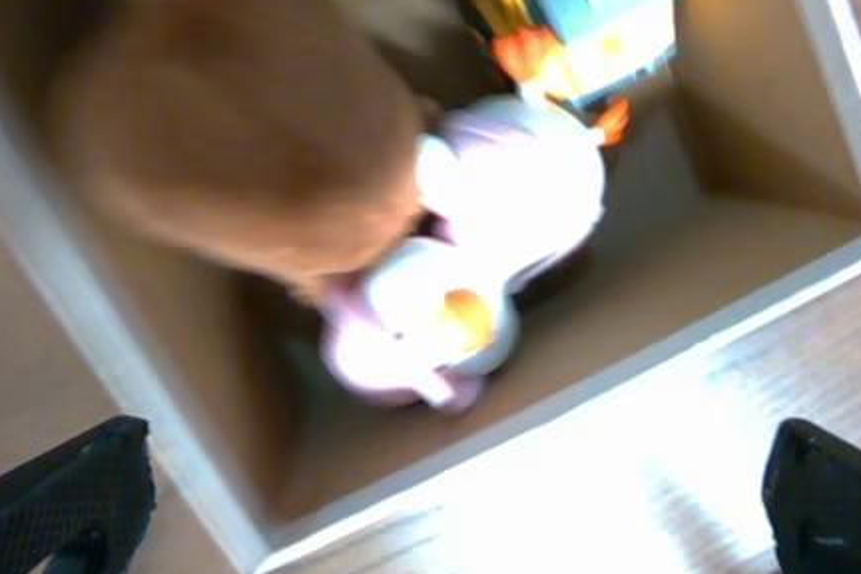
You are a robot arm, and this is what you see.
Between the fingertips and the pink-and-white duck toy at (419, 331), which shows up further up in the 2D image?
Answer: the pink-and-white duck toy at (419, 331)
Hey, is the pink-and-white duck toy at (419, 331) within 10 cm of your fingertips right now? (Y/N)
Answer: Y
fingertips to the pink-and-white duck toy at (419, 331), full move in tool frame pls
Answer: left: 0.7 cm, down: 3.3 cm and forward: 7.6 cm
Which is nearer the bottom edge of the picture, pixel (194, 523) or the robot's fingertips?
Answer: pixel (194, 523)
